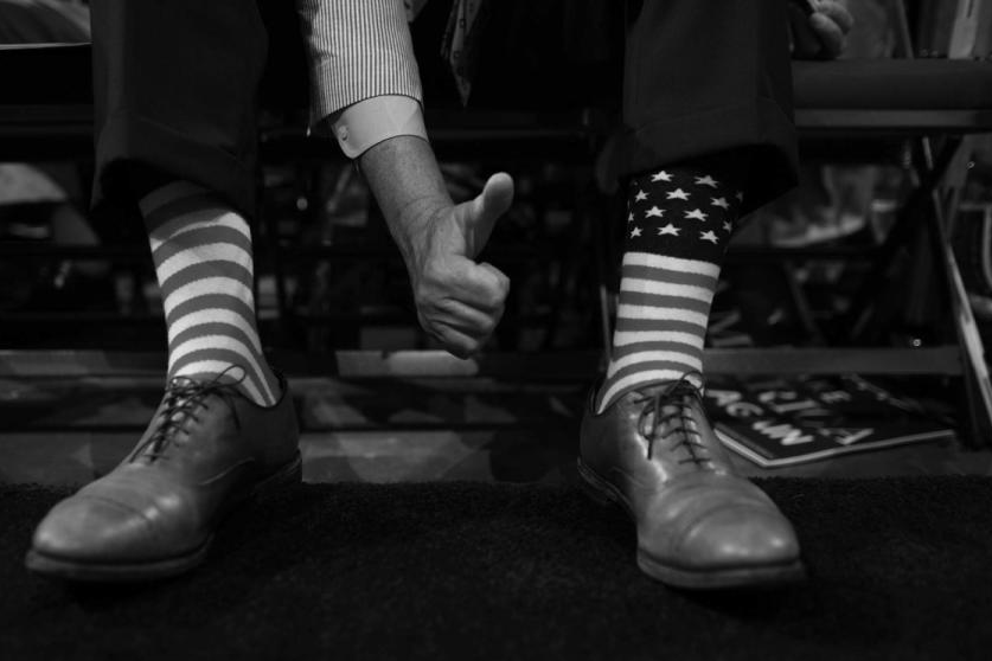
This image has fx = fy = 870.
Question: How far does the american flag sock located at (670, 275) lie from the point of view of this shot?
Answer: 68.0 cm.

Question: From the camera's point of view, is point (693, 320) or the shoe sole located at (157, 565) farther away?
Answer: Point (693, 320).

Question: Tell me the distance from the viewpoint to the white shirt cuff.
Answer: 67.8 cm.

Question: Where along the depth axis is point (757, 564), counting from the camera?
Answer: 53.9 cm.

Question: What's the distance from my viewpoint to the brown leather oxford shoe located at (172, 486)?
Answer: 60.6 cm.

